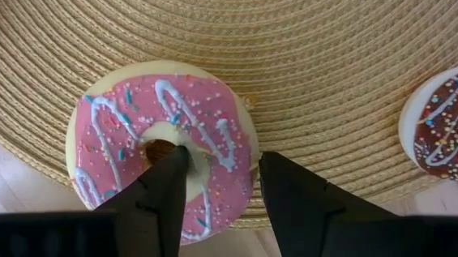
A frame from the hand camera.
end effector move to the pink iced donut located at [160, 139] (L/R, U/D, F/B): Left 2.7 cm, up 0.9 cm, back 0.1 cm.
